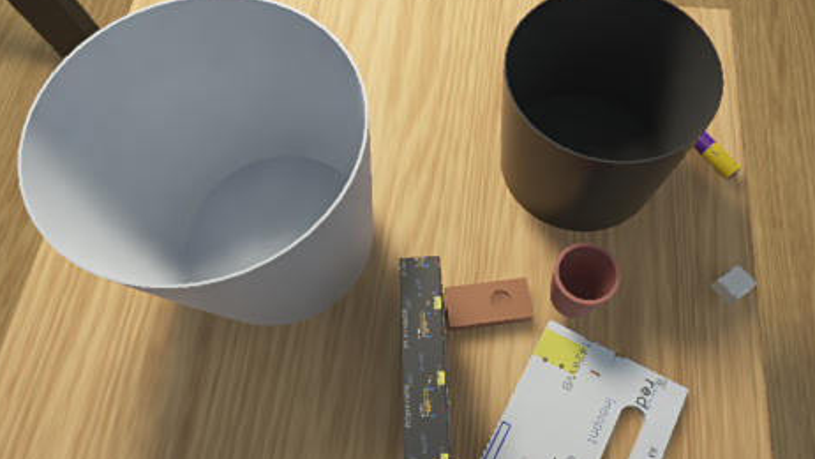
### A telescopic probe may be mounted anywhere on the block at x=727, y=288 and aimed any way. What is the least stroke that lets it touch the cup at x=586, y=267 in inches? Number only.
4.2

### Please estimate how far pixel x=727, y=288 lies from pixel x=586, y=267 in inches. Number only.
5.2

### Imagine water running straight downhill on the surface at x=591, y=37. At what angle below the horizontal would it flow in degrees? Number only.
87

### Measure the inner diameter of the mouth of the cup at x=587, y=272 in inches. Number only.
1.9

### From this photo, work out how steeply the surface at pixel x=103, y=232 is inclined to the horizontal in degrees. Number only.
82

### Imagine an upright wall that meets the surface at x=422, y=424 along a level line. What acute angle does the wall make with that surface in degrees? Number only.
90

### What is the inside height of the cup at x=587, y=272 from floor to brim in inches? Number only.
2.3

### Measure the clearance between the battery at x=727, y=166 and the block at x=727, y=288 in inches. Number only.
3.8

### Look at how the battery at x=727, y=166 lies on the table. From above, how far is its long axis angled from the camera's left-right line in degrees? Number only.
58

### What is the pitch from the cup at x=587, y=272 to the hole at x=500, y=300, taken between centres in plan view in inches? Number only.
2.8

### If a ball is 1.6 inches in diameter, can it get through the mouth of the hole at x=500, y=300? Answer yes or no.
no

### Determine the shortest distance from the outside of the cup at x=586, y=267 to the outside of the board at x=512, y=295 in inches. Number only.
0.8

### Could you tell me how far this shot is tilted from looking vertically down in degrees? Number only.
26

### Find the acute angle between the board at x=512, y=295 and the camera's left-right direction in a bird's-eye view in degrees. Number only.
5

